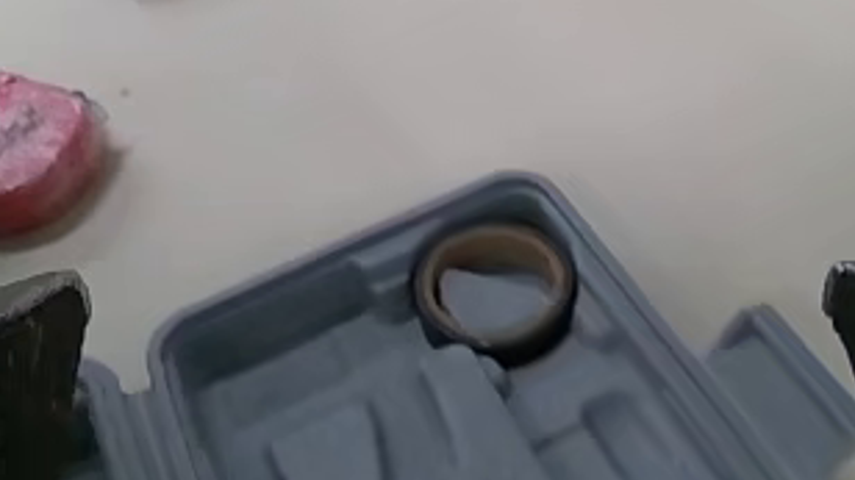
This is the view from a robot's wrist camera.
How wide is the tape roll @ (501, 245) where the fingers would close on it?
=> roughly 44 mm
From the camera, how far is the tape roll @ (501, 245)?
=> roughly 301 mm
